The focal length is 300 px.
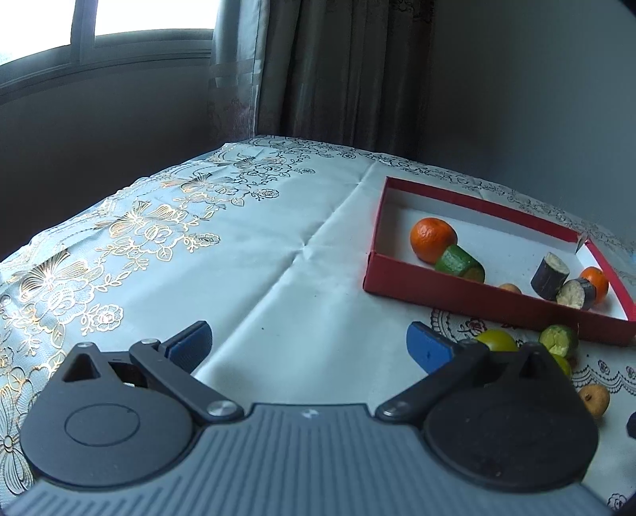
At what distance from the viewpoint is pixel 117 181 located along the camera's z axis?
0.641m

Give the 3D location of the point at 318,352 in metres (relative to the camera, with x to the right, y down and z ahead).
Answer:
(0.005, 0.060, 0.170)

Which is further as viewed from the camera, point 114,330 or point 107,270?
point 107,270

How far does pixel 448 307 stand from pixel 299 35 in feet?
2.340

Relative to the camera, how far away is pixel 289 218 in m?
0.308

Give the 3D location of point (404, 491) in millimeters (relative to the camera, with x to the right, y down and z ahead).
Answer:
(16, 41, 36)

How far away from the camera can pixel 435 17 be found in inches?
35.46

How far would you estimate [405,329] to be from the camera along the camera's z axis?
19.0 centimetres

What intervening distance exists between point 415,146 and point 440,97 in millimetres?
261

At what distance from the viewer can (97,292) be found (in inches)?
7.25

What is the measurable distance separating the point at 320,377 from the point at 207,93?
792 mm

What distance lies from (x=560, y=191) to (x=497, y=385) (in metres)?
1.219

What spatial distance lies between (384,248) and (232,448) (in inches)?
9.40

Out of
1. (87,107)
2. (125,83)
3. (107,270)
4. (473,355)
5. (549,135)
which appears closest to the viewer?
(473,355)

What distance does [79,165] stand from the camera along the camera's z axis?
54.9cm

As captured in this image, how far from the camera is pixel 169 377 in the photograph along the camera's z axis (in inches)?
2.85

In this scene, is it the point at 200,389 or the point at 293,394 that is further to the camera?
the point at 293,394

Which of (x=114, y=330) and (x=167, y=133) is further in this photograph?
(x=167, y=133)

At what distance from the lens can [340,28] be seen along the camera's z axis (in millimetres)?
660

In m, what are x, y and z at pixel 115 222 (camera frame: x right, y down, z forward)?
(-0.212, -0.032, 0.273)

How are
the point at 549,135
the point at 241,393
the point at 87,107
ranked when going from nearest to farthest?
the point at 241,393 → the point at 87,107 → the point at 549,135

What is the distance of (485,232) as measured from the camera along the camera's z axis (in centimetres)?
32.0

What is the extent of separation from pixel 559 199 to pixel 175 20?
4.652ft
